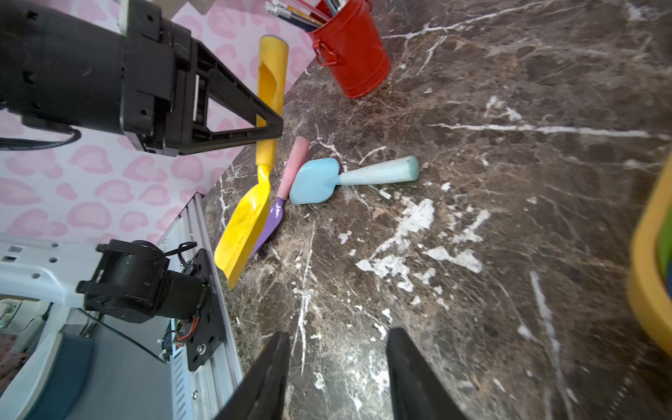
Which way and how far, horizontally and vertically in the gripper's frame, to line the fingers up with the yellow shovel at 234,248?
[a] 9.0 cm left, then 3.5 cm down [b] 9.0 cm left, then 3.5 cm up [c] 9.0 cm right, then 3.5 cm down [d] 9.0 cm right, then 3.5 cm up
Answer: a
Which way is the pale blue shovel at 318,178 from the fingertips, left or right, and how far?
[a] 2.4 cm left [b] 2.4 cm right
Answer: a
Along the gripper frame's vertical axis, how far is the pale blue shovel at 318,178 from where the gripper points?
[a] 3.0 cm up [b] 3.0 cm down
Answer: b
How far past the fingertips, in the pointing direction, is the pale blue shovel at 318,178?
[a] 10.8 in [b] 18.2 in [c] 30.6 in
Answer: a
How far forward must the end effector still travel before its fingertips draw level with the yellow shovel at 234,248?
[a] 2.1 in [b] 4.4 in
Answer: b
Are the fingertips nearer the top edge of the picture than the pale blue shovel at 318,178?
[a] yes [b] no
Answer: b
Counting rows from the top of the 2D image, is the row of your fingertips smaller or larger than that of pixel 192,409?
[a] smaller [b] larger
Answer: a
